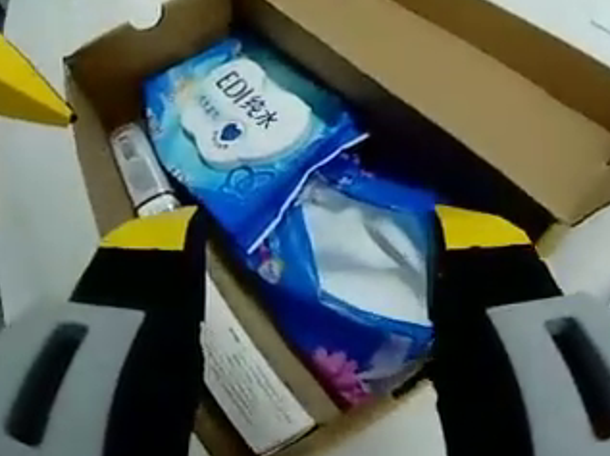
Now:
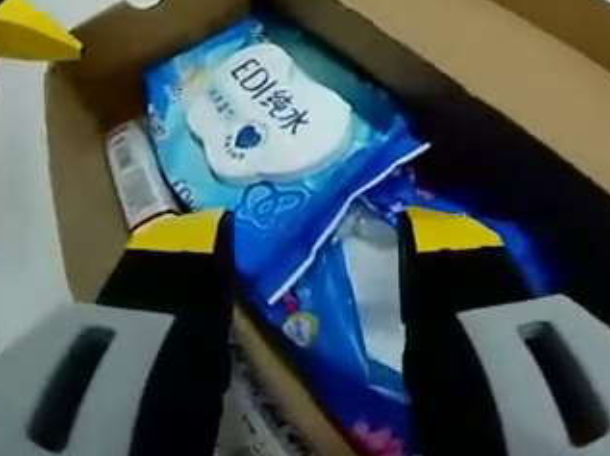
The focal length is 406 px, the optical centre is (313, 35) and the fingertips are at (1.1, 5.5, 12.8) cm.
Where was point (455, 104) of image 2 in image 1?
[389, 108]
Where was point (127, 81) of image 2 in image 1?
[128, 89]
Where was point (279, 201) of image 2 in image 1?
[255, 179]
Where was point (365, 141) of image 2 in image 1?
[321, 134]
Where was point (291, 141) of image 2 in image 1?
[264, 134]
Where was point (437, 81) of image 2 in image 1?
[376, 90]
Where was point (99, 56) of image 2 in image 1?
[103, 69]
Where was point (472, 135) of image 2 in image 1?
[397, 128]
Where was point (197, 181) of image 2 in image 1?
[190, 167]
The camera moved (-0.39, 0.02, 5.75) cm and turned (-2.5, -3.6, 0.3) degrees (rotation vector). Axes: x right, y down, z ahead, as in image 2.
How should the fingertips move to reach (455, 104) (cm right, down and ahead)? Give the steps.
Match in image 1: (389, 108)
Lens distortion: too large to triangulate
Estimated depth ≈ 14.3 cm
Right of the camera ≈ 5.3 cm
Down from the camera ≈ 2.6 cm
From the fingertips = (right, down, depth) - fingertips = (5.3, 2.6, 14.3) - (1.1, 5.5, 12.8) = (4.2, -2.9, 1.5) cm
Is that point where the fingertips would close? no
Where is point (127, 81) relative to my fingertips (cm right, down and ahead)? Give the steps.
Match in image 1: (128, 89)
Lens distortion: too large to triangulate
Estimated depth ≈ 25.6 cm
Right of the camera ≈ -12.7 cm
Down from the camera ≈ 3.2 cm
From the fingertips = (right, down, depth) - fingertips = (-12.7, 3.2, 25.6) - (1.1, 5.5, 12.8) = (-13.8, -2.3, 12.8) cm
Is that point where the fingertips would close? no
